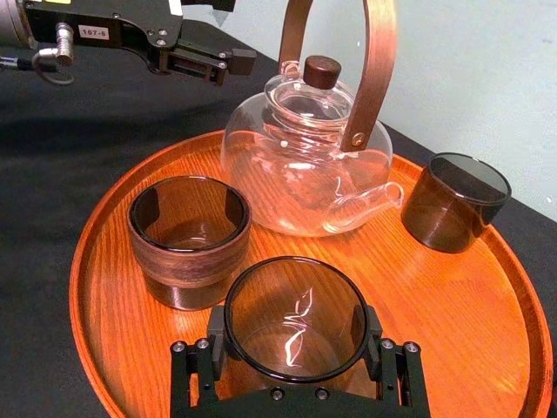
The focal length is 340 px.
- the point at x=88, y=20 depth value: 0.22 m
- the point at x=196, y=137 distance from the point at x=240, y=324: 0.22 m
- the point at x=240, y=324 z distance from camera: 0.18 m
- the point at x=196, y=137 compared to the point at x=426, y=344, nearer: the point at x=426, y=344
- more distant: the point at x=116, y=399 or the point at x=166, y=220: the point at x=166, y=220
